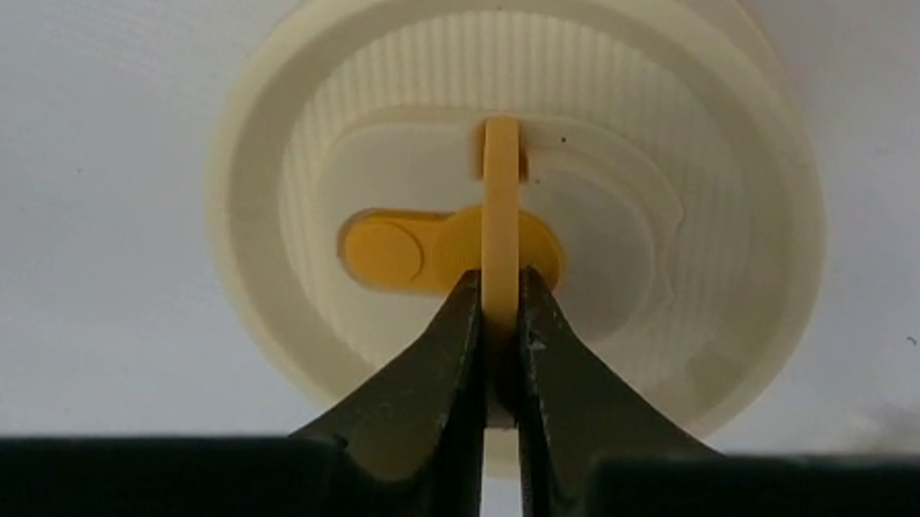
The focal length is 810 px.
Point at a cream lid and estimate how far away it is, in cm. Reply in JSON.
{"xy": [686, 196], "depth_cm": 14.3}
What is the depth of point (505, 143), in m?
0.138
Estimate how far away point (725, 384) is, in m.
0.158
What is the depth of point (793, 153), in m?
0.134
